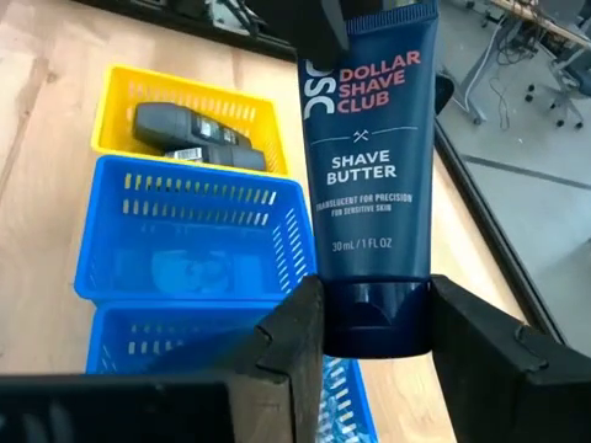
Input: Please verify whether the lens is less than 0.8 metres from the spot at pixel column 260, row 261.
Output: Yes
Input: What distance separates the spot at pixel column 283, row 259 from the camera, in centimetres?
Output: 33.5
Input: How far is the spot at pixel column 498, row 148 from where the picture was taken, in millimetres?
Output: 2688
